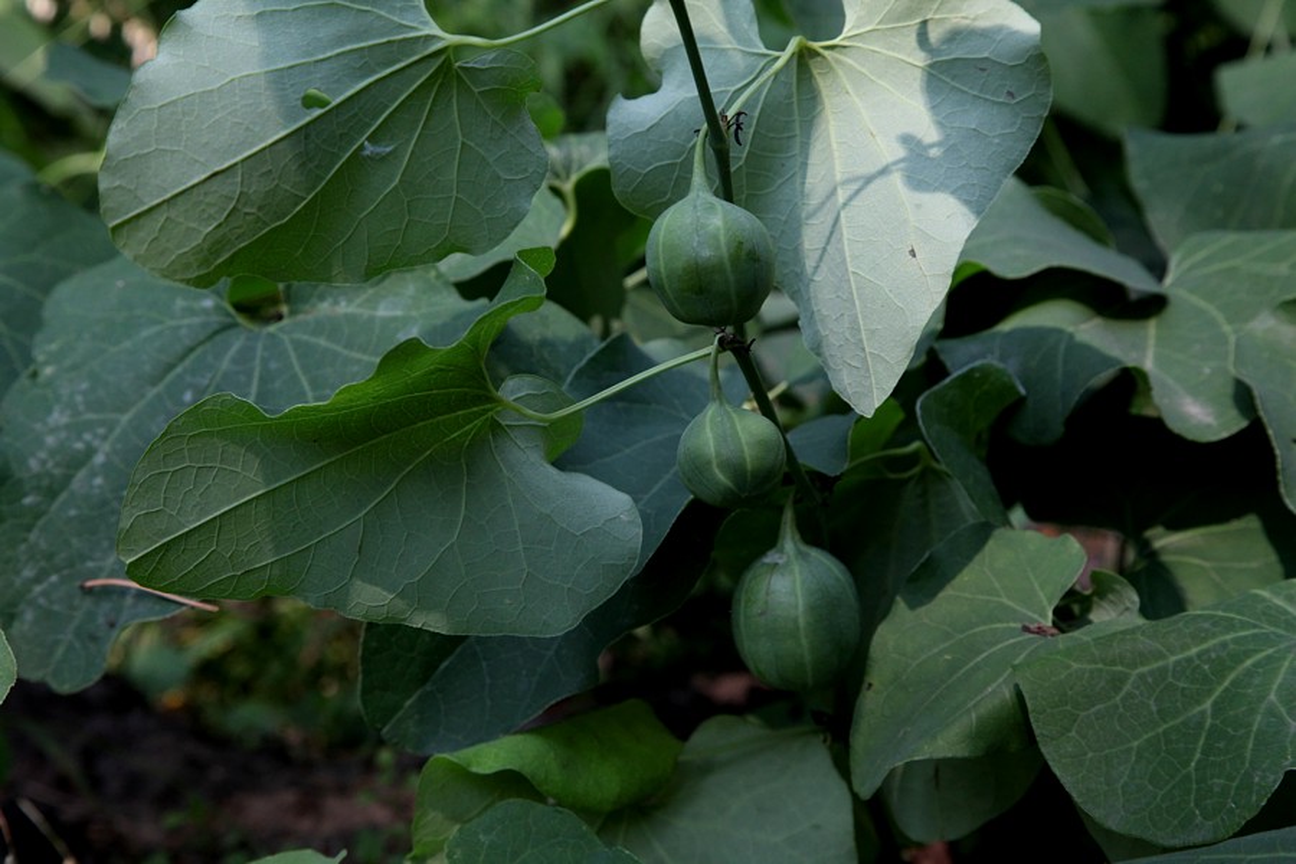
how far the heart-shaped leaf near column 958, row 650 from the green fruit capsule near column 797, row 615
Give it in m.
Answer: Roughly 0.035 meters
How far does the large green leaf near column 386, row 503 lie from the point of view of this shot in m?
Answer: Roughly 0.330 meters
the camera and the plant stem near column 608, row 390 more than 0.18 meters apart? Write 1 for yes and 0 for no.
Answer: 1
